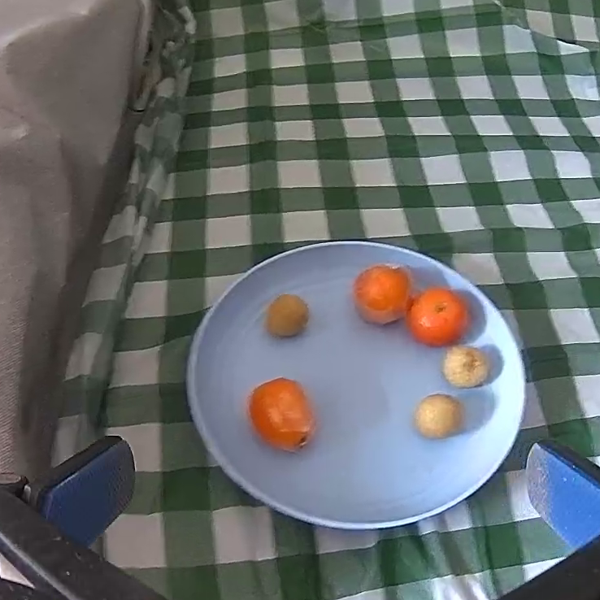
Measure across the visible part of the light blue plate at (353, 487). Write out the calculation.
Real size ≈ 19.4 cm
Edges: (186, 386), (525, 386)
Size in the image = 525 - 186 = 339 px
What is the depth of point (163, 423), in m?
0.338
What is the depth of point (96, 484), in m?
0.118
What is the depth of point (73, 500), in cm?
10.6
